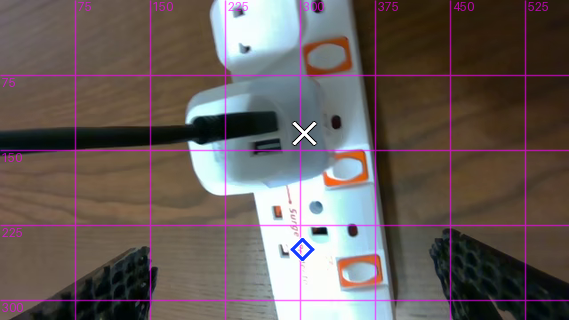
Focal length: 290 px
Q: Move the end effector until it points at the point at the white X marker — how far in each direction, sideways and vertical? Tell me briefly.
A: Jog 9 millimetres right and 33 millimetres up.
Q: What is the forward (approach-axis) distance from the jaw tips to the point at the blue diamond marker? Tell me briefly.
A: 50 millimetres along the approach axis.
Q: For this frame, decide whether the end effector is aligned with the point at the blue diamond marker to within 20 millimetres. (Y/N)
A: N
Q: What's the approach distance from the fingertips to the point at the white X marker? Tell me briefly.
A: Looks like 36 millimetres.
